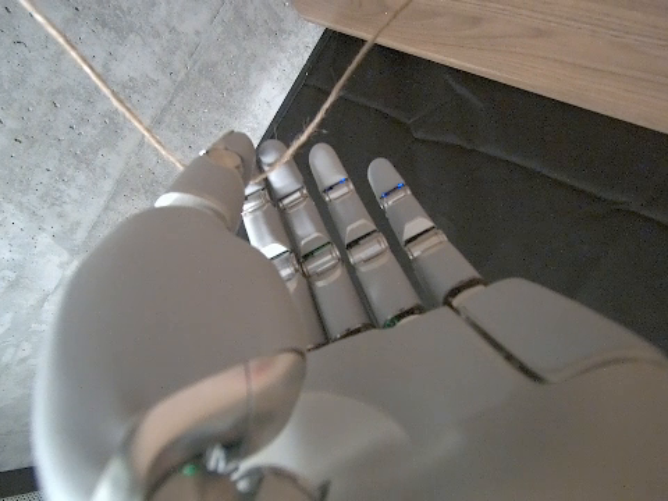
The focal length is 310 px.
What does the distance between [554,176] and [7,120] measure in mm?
882

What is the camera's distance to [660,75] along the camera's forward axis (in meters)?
0.294

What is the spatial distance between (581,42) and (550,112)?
0.088m

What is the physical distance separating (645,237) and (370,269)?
340mm

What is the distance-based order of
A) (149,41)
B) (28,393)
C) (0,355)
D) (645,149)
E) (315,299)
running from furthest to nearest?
(28,393) → (0,355) → (149,41) → (645,149) → (315,299)

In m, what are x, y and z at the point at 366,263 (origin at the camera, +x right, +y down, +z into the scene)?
(0.012, 0.005, 0.116)

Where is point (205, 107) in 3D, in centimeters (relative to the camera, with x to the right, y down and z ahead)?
(-30.9, -31.3, 73.2)

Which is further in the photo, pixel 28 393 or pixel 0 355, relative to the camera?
pixel 28 393

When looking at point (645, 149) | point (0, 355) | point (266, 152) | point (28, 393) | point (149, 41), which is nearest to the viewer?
point (266, 152)

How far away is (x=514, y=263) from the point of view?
364mm

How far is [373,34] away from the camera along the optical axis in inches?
22.90

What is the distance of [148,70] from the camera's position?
2.071ft

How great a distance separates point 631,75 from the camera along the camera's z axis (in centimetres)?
31.2

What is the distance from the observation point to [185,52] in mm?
655

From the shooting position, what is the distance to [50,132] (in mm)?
588

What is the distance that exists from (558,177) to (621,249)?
9.4 cm

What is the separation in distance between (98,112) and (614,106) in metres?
0.833

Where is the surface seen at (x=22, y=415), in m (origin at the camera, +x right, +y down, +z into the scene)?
(-0.931, 0.454, 0.862)

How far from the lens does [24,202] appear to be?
61.6cm

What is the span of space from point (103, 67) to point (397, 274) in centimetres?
74.9

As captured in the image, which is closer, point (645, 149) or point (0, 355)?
point (645, 149)

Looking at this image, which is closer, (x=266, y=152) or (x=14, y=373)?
(x=266, y=152)

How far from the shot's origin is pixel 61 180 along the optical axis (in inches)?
25.08
